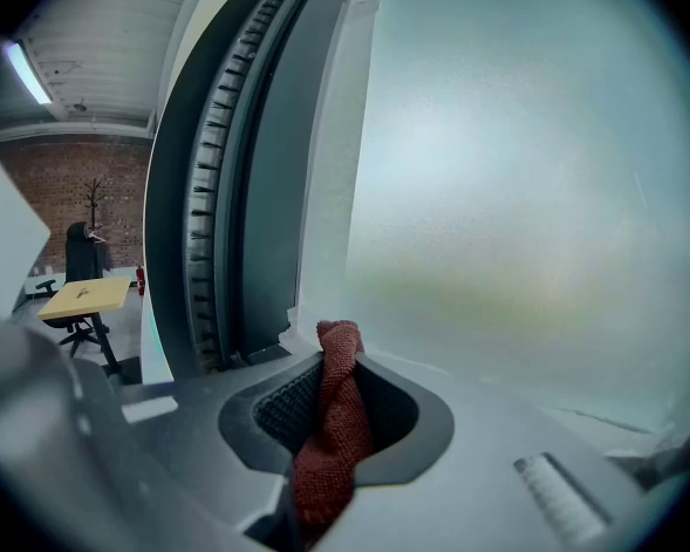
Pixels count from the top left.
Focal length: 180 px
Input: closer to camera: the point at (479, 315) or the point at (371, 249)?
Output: Looks like the point at (479, 315).
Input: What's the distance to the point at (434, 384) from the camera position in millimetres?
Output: Approximately 96mm.
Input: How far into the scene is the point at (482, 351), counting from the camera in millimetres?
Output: Roughly 79mm.
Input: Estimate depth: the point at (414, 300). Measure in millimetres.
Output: Looks like 100mm.
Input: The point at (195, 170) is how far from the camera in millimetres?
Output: 78mm or so.
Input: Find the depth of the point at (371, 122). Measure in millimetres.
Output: About 97mm from the camera.
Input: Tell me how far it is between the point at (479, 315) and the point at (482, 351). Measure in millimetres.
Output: ~20mm
